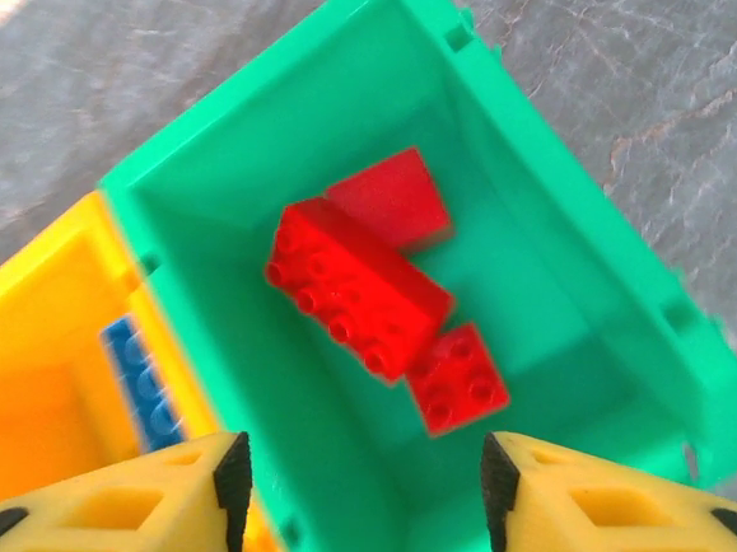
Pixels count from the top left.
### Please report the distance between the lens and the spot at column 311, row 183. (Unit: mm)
Approximately 206 mm

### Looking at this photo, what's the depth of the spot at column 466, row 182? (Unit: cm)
Approximately 20.4 cm

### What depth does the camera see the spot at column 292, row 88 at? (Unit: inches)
Approximately 6.0 in

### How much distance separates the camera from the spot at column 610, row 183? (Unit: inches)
Approximately 7.6 in

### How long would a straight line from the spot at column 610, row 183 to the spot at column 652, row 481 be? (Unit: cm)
Approximately 15.0 cm

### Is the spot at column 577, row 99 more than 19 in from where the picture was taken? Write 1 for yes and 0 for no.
0

